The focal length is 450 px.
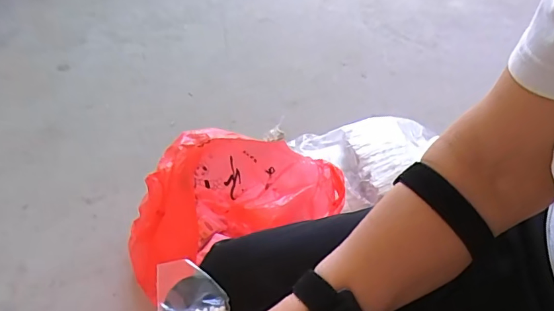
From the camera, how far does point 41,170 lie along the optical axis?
1195 millimetres

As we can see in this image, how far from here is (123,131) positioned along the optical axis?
1.341 metres

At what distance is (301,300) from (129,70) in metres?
1.363

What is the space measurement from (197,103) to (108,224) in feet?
1.622

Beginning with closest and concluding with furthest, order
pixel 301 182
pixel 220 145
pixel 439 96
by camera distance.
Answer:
pixel 301 182 < pixel 220 145 < pixel 439 96

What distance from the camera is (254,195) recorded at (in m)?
0.924

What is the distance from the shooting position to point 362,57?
57.98 inches

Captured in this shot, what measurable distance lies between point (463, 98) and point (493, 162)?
119.1 cm

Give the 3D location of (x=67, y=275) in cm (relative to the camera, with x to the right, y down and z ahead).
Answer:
(-44.3, 25.4, 97.4)

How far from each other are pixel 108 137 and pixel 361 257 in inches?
45.67

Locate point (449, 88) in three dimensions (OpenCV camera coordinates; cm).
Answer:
(54.9, -21.5, 138.7)

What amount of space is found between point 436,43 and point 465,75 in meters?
0.214

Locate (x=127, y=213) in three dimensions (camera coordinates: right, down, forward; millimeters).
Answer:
(-344, 135, 1054)

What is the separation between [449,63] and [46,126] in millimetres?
1297

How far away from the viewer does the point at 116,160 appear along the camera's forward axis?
122.9cm

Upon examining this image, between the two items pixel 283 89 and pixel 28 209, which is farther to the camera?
pixel 283 89

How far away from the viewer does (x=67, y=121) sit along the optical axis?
141.6cm

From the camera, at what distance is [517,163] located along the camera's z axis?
10.55 inches

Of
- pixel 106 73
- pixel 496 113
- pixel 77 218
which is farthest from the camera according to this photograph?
pixel 106 73

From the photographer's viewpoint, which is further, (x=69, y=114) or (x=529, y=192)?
(x=69, y=114)

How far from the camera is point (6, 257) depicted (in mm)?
1002

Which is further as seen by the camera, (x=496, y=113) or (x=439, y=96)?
(x=439, y=96)

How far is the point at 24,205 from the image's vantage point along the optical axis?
113.0 centimetres
